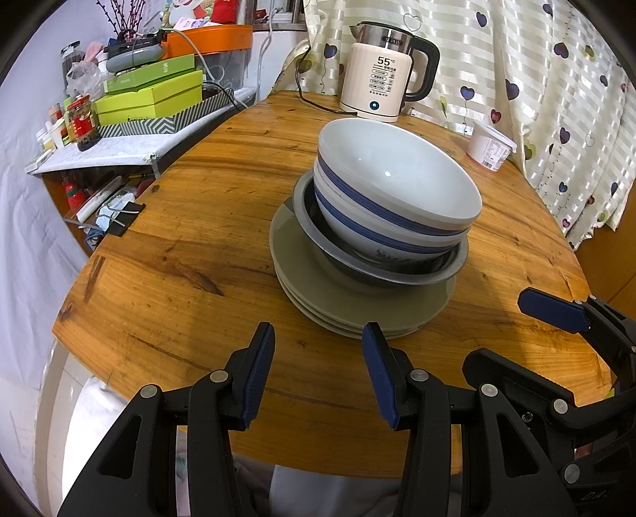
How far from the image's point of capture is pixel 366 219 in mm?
116

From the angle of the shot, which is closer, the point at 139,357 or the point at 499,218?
the point at 139,357

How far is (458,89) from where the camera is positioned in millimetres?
482

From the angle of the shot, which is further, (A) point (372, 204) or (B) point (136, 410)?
(A) point (372, 204)

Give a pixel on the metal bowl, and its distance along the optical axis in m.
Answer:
(382, 275), 0.121 m

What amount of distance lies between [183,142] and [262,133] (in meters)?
0.175

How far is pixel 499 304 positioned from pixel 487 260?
0.195 ft

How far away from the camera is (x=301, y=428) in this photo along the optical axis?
0.416 ft

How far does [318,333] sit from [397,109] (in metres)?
0.539

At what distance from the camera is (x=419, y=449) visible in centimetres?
4.5

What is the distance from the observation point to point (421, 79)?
444mm

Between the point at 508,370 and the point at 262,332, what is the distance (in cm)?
10.8

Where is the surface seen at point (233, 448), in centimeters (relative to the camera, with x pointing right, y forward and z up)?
(-5.1, 11.3, -11.1)

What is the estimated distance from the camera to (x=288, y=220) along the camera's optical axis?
0.180m

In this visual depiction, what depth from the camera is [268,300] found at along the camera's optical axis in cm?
17.8

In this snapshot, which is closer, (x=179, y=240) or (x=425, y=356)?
(x=425, y=356)

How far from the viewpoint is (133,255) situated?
185 mm

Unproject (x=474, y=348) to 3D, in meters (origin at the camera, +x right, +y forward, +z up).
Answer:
(0.136, 0.168, -0.070)
